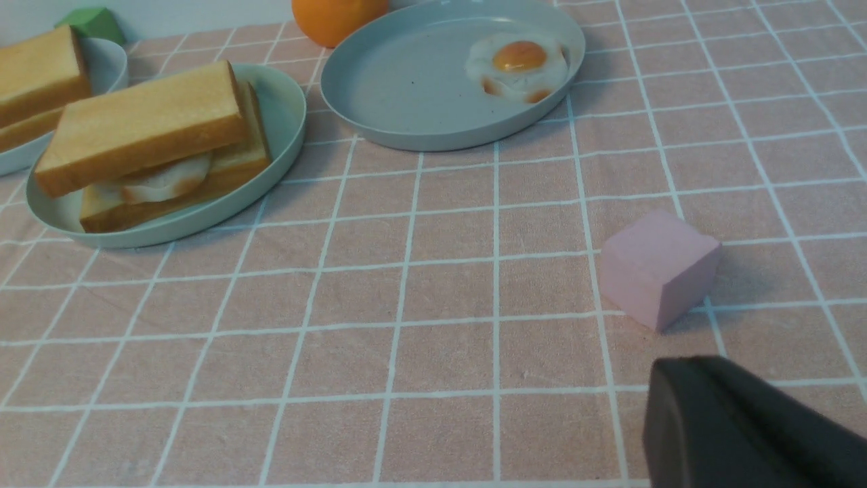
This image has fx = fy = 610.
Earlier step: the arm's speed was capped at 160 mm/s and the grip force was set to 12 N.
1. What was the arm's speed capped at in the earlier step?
160 mm/s
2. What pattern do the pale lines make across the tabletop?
They form a grid of squares, like tiles.
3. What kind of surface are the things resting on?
A pinkish-brown tiled surface
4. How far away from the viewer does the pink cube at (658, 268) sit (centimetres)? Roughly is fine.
Around 25cm
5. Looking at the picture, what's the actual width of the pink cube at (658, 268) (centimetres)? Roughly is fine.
Around 5cm
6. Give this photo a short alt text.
Breakfast plates and a cube on a table
